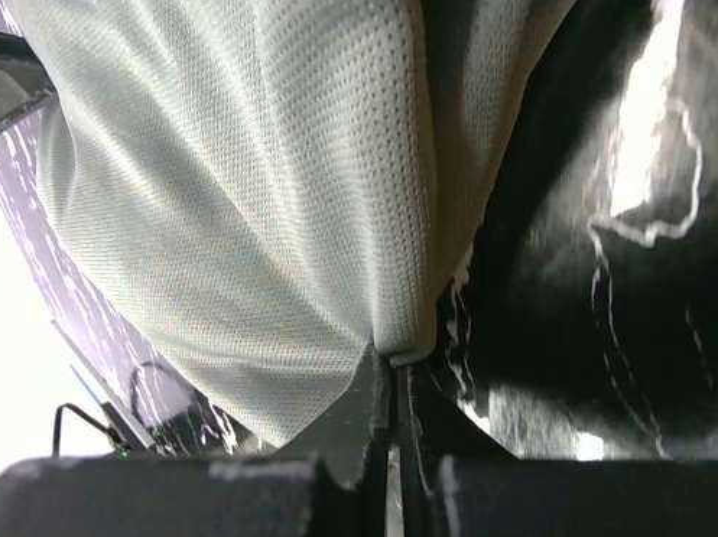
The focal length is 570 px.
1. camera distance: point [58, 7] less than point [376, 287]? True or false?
false
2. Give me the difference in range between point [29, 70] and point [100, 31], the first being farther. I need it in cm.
7.2
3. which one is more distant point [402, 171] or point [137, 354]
point [137, 354]
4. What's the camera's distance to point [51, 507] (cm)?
3.3
